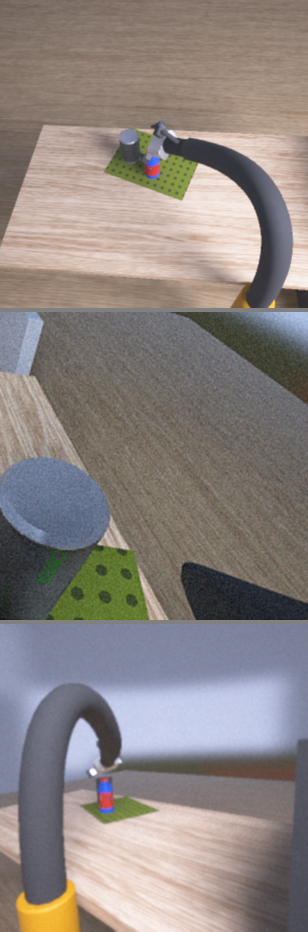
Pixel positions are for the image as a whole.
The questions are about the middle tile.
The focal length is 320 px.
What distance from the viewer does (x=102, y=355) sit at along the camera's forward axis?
2.740 m

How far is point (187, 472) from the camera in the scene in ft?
6.370

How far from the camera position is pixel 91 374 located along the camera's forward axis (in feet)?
7.652

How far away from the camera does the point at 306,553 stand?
1900mm

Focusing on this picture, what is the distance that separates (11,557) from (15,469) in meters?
0.047

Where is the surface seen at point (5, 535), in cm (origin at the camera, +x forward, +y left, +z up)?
(14.7, 7.4, -3.5)

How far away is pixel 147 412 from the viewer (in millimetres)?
2293

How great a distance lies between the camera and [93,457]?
1.594 meters

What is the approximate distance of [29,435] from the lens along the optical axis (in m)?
0.386

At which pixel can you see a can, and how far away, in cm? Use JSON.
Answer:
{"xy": [35, 540], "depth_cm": 14.2}

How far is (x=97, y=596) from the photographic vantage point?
27.2 cm

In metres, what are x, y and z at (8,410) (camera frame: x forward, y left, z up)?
(0.403, 0.196, 0.077)
